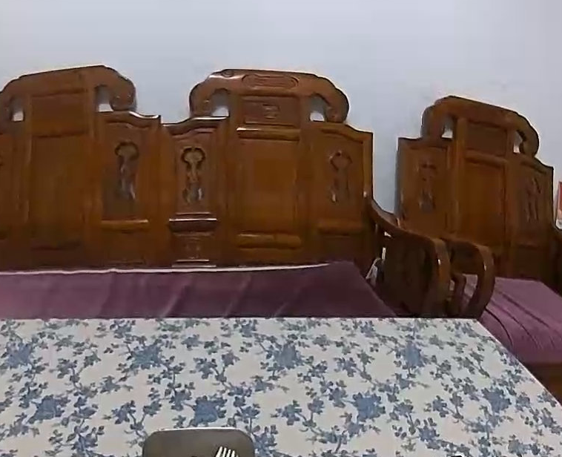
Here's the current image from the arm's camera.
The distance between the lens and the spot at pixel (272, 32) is 147.7 cm.
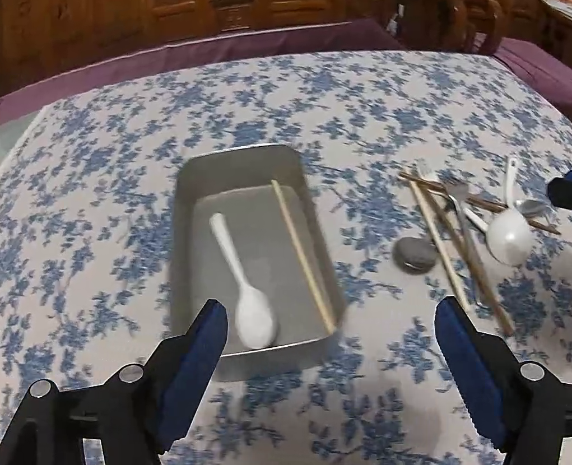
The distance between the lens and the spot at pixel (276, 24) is 111.4 cm.
